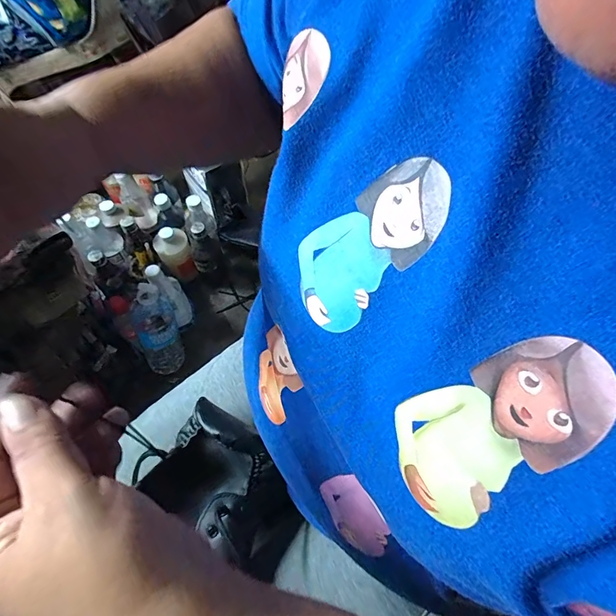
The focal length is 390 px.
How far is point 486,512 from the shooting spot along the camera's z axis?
147 mm

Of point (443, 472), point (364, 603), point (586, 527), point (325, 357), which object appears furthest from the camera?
point (364, 603)

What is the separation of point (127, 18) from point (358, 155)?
37.69 inches

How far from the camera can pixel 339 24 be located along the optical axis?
0.590ft

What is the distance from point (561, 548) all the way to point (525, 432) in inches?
1.53

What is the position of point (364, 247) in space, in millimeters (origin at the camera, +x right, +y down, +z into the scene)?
(27, -29, 187)

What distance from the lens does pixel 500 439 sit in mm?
146

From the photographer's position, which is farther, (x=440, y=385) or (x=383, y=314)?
(x=383, y=314)

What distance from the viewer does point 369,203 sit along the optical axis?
0.184 m

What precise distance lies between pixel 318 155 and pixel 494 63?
0.083 m

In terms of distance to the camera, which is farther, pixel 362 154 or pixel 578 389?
pixel 362 154

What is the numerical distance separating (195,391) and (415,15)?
36.4 centimetres

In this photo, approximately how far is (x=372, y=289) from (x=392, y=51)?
10.3cm

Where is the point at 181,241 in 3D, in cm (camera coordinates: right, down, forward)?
(-28.0, -14.7, 85.9)

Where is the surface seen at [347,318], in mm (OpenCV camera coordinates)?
(19, 5, 193)

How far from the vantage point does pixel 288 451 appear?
26.8 cm

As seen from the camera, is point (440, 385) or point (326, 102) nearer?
point (440, 385)

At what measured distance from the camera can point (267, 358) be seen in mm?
285

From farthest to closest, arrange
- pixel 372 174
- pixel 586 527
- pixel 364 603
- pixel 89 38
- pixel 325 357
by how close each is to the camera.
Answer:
pixel 89 38 → pixel 364 603 → pixel 325 357 → pixel 372 174 → pixel 586 527

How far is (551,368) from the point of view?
0.458 ft

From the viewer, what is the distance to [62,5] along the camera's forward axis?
2.367 ft

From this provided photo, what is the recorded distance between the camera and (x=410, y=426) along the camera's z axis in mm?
166
